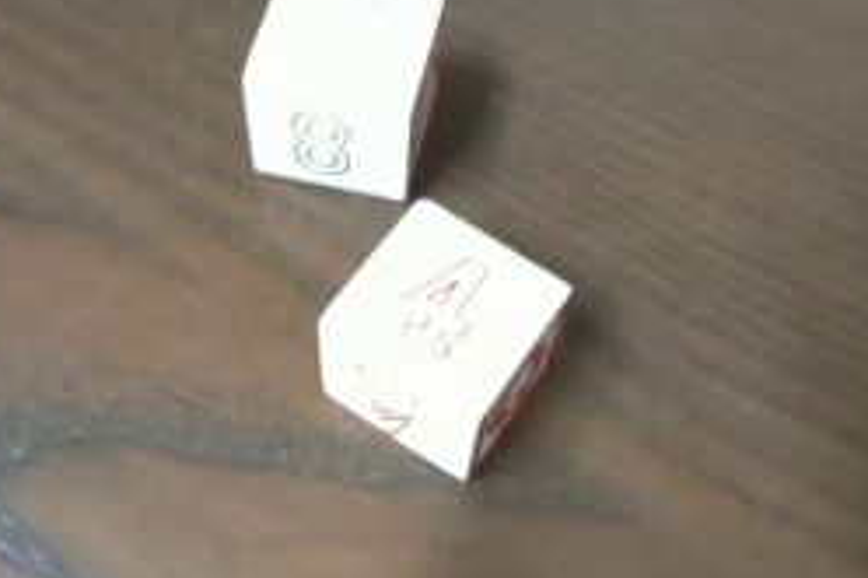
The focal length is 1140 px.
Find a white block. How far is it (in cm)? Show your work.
Location: (337, 78)
Opposite edges: (250, 61), (431, 100)
Span in the image = sqrt((431 - 250)**2 + (100 - 61)**2) = 185 px
Real span ~ 3.2 cm
Depth = focal length * real span / span in the image = 1140 * 3.2 / 185 = 19.7 cm
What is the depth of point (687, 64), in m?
0.250
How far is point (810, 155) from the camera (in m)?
0.242
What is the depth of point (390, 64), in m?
0.199
